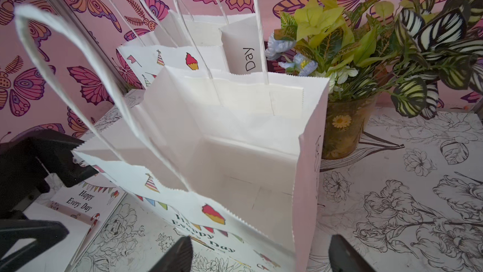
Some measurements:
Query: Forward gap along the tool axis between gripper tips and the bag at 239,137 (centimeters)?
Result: 19.6 centimeters
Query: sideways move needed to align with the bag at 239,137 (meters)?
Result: 0.033 meters left
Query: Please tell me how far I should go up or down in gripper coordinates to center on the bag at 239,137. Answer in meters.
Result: 0.038 meters down
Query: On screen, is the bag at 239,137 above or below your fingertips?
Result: above
